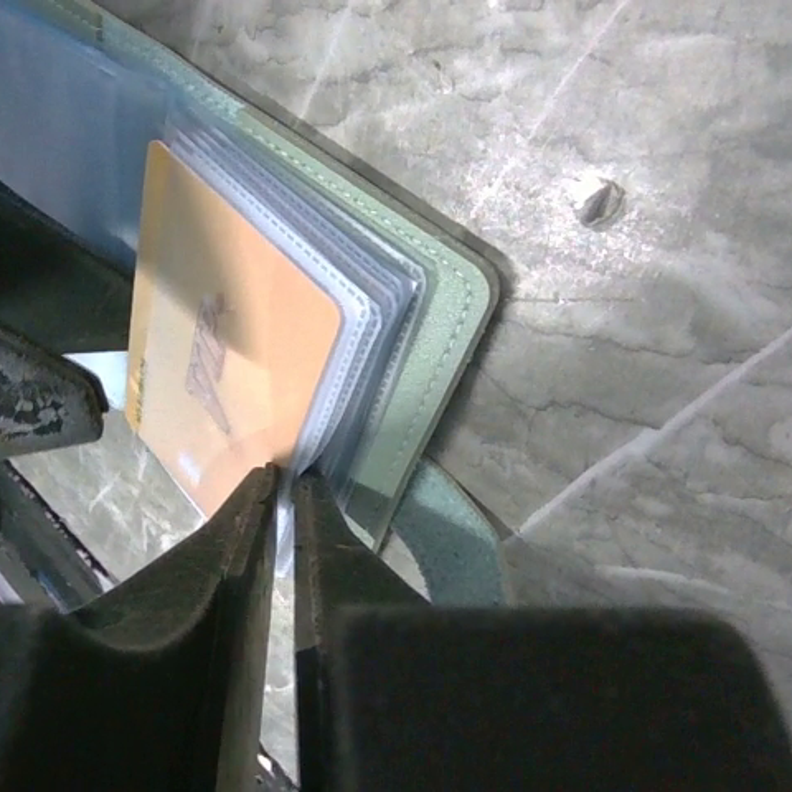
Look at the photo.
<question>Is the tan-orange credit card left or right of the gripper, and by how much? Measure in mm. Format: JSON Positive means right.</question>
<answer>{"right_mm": -8}</answer>
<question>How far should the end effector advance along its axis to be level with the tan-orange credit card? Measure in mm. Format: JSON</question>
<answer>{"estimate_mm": 16}</answer>
